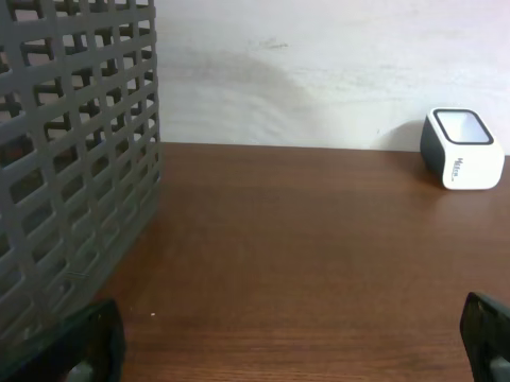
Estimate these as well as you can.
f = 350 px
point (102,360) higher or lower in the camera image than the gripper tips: Lower.
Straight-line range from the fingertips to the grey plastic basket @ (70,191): 9 in.
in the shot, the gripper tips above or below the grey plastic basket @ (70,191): Below.
